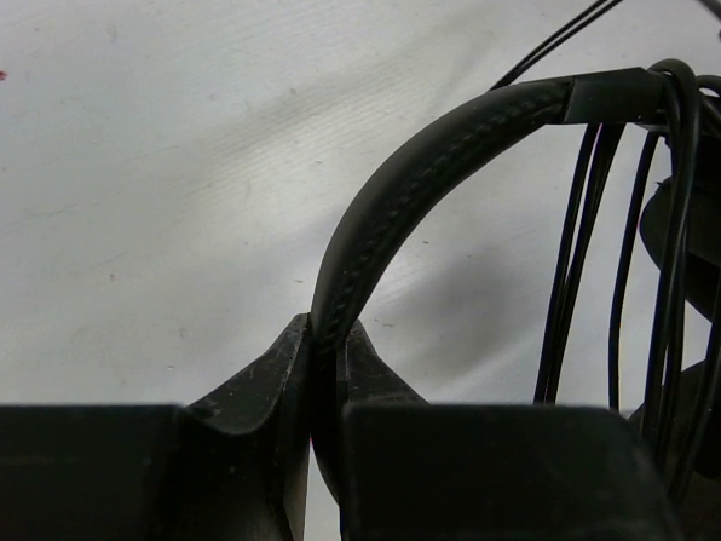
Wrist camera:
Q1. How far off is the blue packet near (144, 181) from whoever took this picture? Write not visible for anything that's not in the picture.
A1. not visible

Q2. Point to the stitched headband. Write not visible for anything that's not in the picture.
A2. (428, 173)

